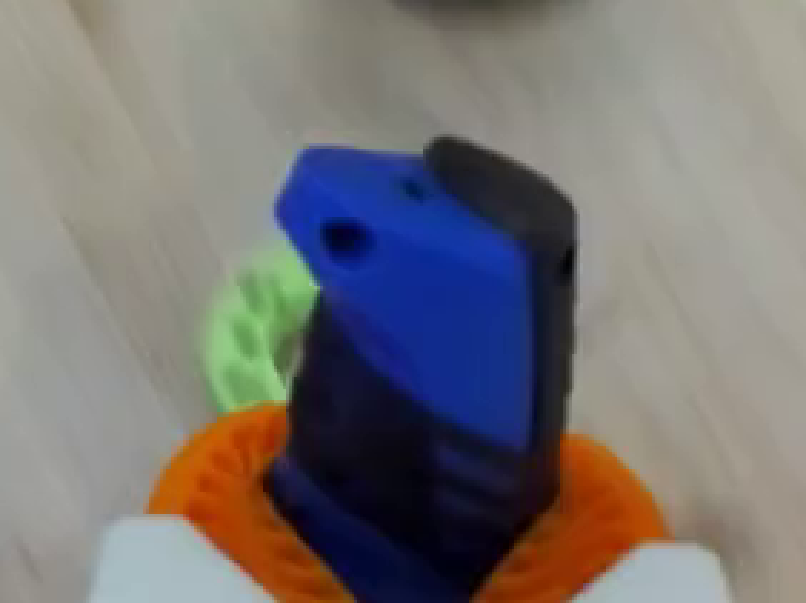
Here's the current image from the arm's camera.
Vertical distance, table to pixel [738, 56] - 0 cm
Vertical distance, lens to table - 42 cm
